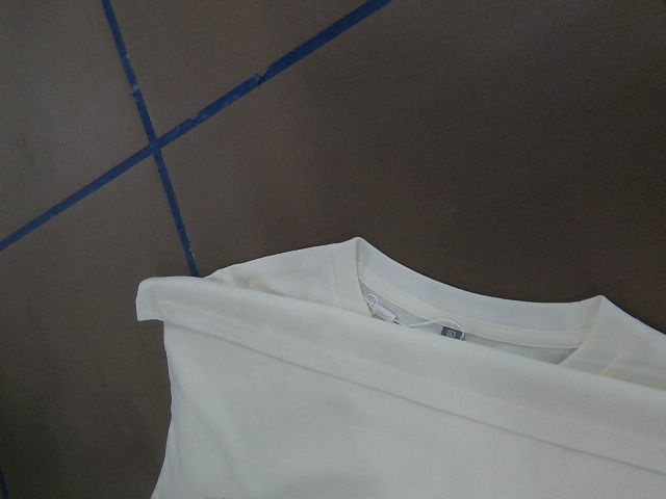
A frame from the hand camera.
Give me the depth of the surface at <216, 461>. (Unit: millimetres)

Somewhere near 418 mm.

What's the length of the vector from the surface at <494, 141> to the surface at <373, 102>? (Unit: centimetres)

About 9.2 cm apart.

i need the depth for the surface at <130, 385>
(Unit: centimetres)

About 47.0 cm.

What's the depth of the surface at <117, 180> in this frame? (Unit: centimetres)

Depth: 46.5 cm.

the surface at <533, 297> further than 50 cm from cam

no

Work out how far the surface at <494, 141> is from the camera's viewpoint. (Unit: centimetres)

The depth is 31.6 cm.

